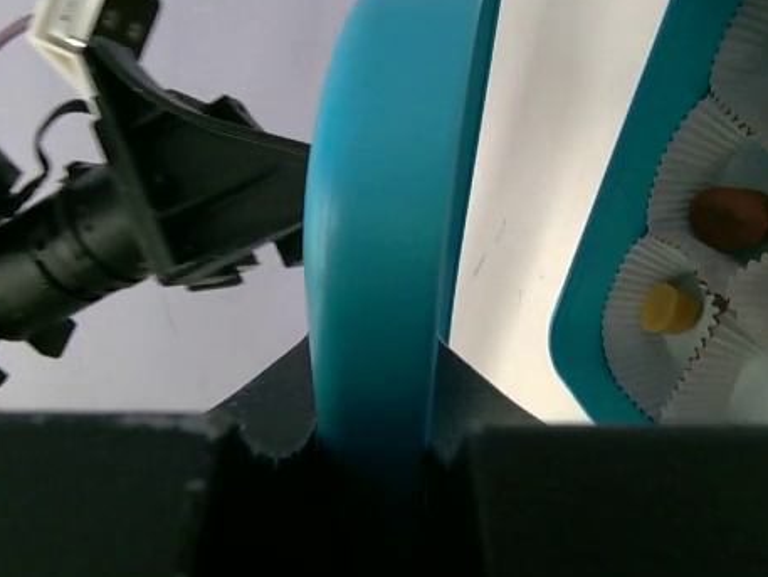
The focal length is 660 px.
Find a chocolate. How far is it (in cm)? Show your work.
Position in the image: (733, 221)
Edge pixels: (736, 187), (736, 254)
Apparent span = 254 - 187 = 67 px
True span ≈ 2.6 cm
Distance = focal length * true span / apparent span = 660 * 2.6 / 67 = 25.6 cm
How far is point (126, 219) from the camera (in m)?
0.276
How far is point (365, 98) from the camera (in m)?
0.060
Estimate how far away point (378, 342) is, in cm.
6.2
